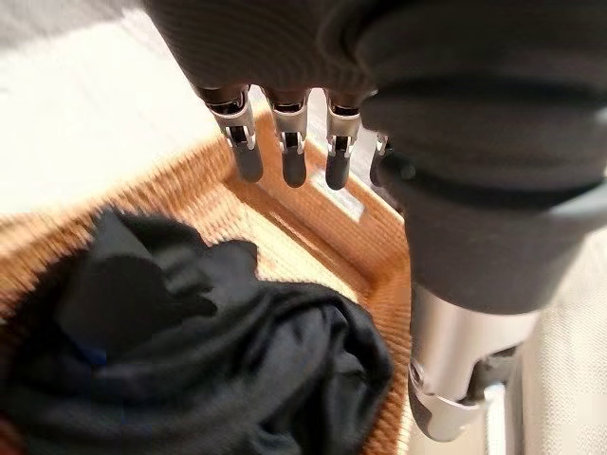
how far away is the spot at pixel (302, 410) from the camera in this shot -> approximately 19.9cm
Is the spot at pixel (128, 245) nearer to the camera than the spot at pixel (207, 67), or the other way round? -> the spot at pixel (207, 67)
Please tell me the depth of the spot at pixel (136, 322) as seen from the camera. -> approximately 16.0cm
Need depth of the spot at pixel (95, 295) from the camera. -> approximately 14.6cm
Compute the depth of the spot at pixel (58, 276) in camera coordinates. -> approximately 18.2cm
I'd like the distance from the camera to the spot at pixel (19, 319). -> approximately 16.8cm
